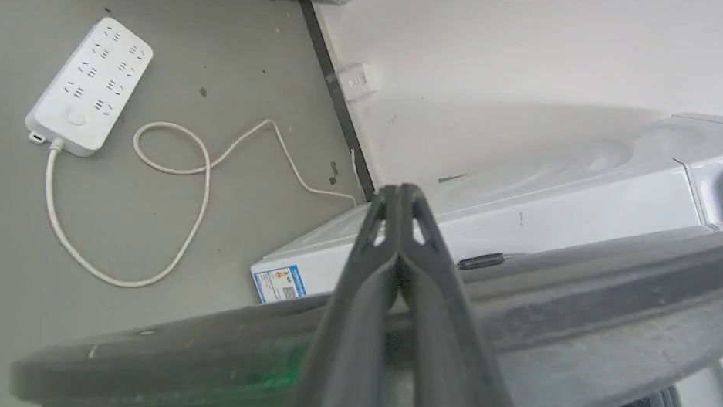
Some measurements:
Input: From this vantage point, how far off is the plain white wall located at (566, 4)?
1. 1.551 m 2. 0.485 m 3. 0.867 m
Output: 3
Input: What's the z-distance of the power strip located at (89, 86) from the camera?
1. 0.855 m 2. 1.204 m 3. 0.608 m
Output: 3
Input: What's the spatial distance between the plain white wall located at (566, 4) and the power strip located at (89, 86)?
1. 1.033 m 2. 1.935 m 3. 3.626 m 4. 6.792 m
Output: 1
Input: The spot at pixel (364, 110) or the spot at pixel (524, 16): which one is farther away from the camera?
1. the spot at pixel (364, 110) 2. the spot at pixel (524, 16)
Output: 1
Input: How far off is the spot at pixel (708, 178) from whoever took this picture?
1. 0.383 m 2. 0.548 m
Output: 1
